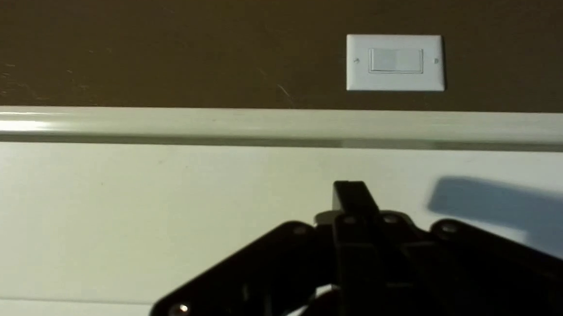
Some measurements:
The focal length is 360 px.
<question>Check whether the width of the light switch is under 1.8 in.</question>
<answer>no</answer>
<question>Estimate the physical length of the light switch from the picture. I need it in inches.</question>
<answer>4.9</answer>
